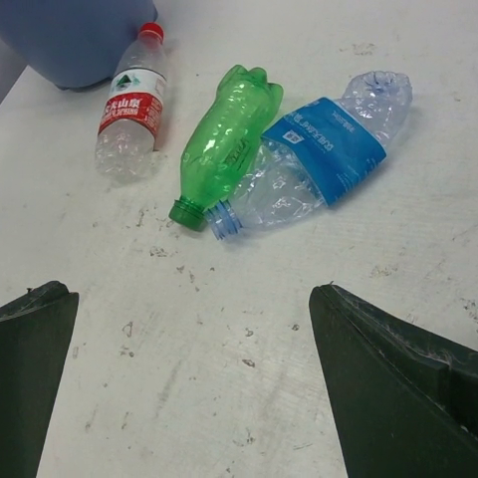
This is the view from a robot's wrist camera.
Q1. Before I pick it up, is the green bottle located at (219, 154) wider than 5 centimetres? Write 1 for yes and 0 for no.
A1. 1

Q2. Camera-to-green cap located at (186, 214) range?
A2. 39.9 centimetres

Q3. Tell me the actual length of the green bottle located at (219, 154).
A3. 15.9 centimetres

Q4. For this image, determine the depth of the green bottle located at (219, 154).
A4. 38.7 centimetres

